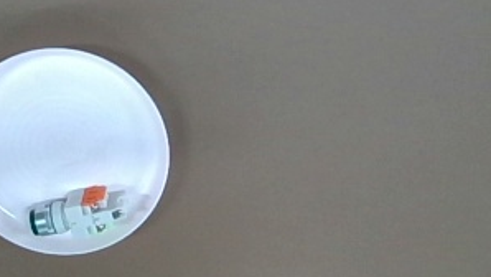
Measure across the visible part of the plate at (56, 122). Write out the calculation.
Real size ≈ 18.2 cm
Edges: (60, 48), (60, 254)
Size in the image = 254 − 48 = 206 px
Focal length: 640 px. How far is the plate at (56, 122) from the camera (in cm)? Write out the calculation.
Depth = focal length × real size / size in the image = 640 × 18.2 / 206 = 56.5 cm
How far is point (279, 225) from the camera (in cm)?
56.9
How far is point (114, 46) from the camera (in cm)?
53.0
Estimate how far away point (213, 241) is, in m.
0.575
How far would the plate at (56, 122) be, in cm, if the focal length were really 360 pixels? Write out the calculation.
Depth = focal length × real size / size in the image = 360 × 18.2 / 206 = 31.8 cm
